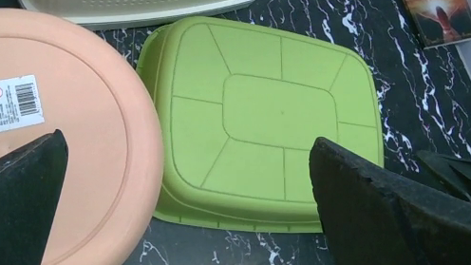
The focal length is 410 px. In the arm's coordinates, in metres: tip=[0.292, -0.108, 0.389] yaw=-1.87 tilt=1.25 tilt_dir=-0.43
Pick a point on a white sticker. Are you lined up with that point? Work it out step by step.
White sticker: at (4, 105)
Where the gripper would land if it went straight down: (117, 184)
Gap right in the picture ≈ -0.075 m
Gap up in the picture ≈ 0.046 m
Picture right, in the arm's axes = (cos(yaw), sin(yaw)) = (cos(-1.87), sin(-1.87)) = (-0.295, -0.956)
Picture up, in the arm's axes = (-sin(yaw), cos(yaw)) = (0.956, -0.295)
Move = gap right · picture right + gap up · picture up = -0.075 · (-0.295, -0.956) + 0.046 · (0.956, -0.295) = (0.066, 0.058) m
New position = tip + move = (0.292, -0.108) + (0.066, 0.058) = (0.358, -0.050) m
Length of the move = √(0.066² + 0.058²) = 0.088 m
Lined up (within 0.02 m)? 0.088 ≥ 0.02, so no
